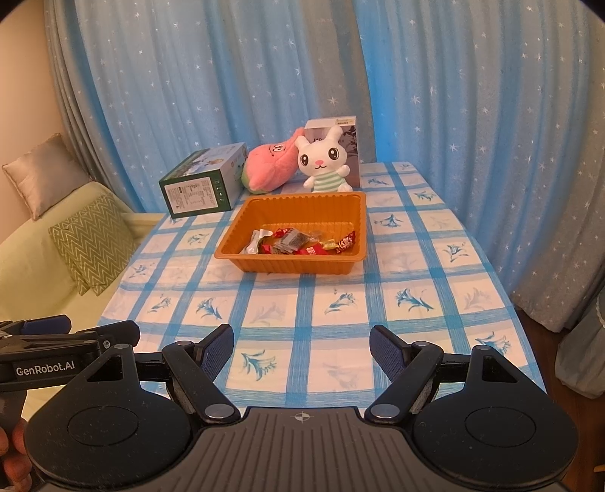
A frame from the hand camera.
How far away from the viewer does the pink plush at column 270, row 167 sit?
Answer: I'd estimate 0.753 m.
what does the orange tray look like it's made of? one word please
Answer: plastic
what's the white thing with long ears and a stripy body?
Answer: a bunny soft toy
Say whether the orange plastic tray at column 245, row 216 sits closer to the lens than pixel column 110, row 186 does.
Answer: Yes.
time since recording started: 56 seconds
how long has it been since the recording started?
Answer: it's been 56 seconds since the recording started.
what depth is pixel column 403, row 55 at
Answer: The camera is 0.664 m from pixel column 403, row 55.
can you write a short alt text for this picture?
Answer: a robot gripper faces a table with a checked cloth, holding a tray of sweets, a box and soft toys in front of starry blue curtains.
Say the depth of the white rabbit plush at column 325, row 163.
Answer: It's 0.654 m away.
